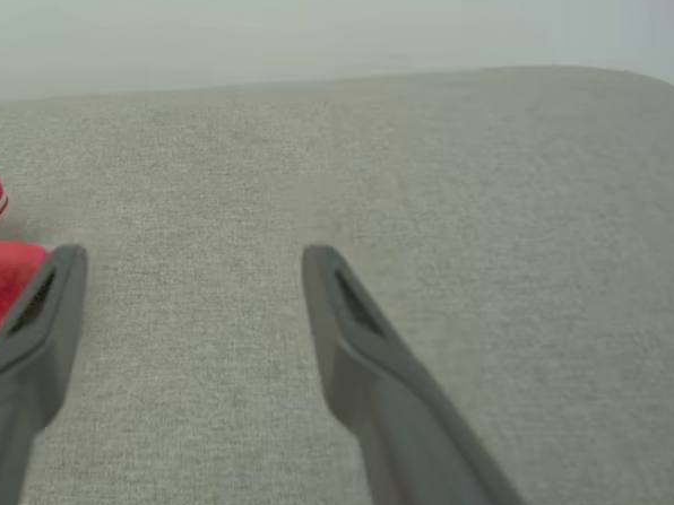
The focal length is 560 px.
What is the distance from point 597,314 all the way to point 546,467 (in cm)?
8.3

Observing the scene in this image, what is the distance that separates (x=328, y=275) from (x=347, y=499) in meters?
0.132

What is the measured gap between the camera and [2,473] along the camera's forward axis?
0.203 feet

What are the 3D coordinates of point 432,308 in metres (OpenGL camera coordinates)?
(0.041, -0.025, -0.267)

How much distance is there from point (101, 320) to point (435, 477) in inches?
7.96

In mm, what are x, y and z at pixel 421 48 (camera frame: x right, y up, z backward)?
(85, 215, -612)

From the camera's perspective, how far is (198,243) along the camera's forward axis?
0.279 meters

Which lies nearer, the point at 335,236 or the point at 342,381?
the point at 342,381

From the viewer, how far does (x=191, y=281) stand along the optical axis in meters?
0.259

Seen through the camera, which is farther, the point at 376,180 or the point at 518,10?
the point at 518,10

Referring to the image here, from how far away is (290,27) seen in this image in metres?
0.568

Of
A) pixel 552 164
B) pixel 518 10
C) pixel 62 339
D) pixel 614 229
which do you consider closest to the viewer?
pixel 62 339

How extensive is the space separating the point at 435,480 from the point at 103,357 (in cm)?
18.9

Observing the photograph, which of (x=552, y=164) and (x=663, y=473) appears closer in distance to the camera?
(x=663, y=473)

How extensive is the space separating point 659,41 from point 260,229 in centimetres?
56.3

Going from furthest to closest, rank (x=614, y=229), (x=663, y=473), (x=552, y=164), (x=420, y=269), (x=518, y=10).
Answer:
1. (x=518, y=10)
2. (x=552, y=164)
3. (x=614, y=229)
4. (x=420, y=269)
5. (x=663, y=473)

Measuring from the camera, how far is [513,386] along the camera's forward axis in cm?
24.5

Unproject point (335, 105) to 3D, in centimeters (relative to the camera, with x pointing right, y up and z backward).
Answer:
(-0.2, 10.6, -40.7)

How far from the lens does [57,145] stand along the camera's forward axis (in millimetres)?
342

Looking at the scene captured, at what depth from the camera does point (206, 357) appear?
231mm

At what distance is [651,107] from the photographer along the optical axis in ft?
1.431

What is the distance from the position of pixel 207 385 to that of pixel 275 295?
2.22 inches

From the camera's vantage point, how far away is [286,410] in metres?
0.221
